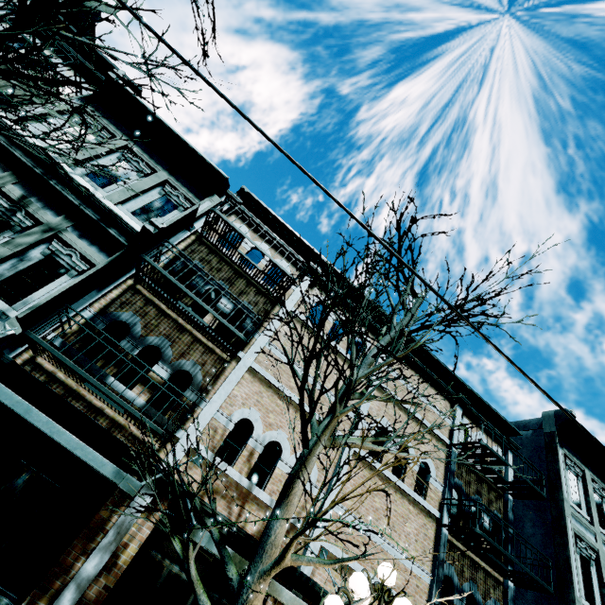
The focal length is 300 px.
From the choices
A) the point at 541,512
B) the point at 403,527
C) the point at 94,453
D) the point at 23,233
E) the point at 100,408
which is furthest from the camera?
the point at 541,512

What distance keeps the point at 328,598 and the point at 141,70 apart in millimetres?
10042

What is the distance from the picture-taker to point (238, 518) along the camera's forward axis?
6.92m

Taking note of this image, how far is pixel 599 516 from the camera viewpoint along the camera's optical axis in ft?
40.3

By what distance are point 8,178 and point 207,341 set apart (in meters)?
6.30

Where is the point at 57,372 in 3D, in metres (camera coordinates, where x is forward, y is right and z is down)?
(6.48, -5.26, 1.51)

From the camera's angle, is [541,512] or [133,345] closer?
[133,345]

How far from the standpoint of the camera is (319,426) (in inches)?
186

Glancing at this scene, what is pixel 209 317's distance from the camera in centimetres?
877

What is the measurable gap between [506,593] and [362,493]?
10.4m

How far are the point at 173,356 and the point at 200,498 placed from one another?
10.8ft

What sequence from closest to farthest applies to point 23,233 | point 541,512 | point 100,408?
point 100,408, point 23,233, point 541,512

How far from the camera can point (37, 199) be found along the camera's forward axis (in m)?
7.66

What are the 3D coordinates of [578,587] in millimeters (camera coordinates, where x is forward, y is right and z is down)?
(9672, 8810, 9113)

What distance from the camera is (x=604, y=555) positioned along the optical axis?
11016 mm

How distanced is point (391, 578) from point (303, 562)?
1559mm

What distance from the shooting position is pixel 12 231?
714 centimetres

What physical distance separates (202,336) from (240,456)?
3.26 m

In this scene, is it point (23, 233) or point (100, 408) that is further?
point (23, 233)

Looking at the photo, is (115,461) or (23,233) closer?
(115,461)

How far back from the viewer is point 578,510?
38.1 ft

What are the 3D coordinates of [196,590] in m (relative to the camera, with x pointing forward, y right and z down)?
(3.15, -1.11, 3.00)

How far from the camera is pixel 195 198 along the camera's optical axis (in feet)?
33.1
